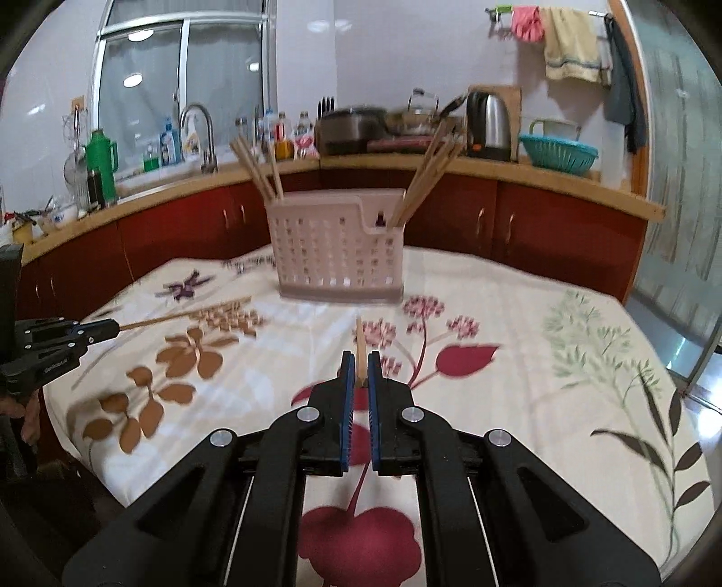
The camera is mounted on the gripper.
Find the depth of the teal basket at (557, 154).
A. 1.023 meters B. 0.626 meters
B.
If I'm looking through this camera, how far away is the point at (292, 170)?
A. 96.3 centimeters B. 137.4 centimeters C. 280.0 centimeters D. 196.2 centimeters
A.
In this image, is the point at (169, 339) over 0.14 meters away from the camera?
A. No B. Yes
B.
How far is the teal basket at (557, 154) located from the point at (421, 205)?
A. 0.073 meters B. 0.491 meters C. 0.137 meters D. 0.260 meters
B.
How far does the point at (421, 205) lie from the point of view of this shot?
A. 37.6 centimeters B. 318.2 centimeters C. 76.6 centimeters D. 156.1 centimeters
C.
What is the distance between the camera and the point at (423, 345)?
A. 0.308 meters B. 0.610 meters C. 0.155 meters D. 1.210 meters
A.
